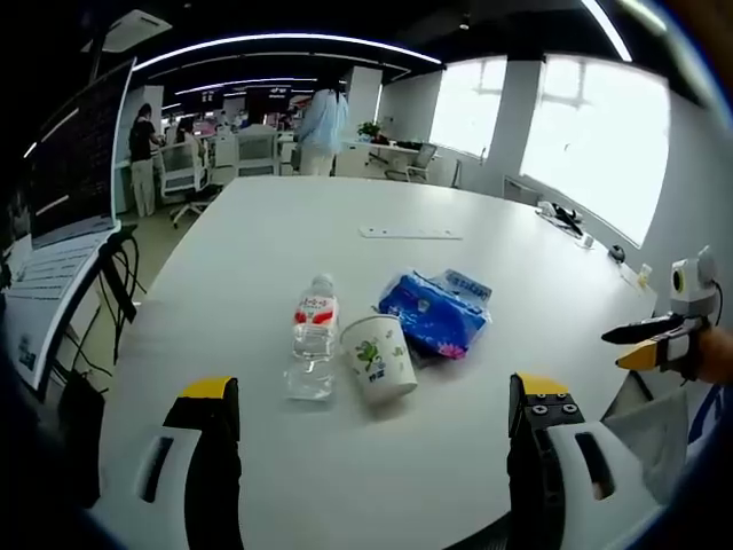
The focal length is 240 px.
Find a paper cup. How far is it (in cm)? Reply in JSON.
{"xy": [372, 343], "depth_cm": 23.8}
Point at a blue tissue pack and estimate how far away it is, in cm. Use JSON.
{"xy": [441, 309], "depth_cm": 31.2}
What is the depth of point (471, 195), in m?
1.212
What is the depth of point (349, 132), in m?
5.123
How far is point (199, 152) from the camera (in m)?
1.908
